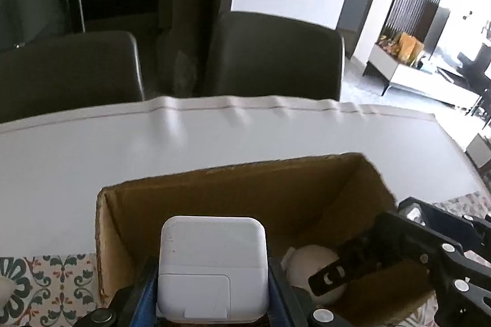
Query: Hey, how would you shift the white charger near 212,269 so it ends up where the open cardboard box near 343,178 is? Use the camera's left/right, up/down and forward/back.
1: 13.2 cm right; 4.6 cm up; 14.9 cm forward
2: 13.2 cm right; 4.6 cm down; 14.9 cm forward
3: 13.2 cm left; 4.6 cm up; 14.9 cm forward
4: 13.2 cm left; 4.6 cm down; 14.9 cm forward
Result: 1
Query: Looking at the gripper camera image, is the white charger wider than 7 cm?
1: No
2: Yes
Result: 1
